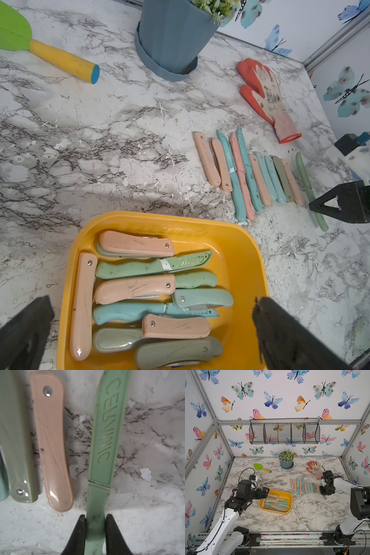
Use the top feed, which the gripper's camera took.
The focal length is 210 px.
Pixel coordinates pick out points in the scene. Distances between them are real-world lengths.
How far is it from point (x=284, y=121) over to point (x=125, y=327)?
Close to 53.5 cm.
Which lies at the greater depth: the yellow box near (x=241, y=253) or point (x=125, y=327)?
The yellow box near (x=241, y=253) sits farther back.
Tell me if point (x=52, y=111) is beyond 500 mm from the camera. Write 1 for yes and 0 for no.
0
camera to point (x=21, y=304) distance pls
18.5 cm, roughly.
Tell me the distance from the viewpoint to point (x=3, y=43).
It's 24.4 cm away.
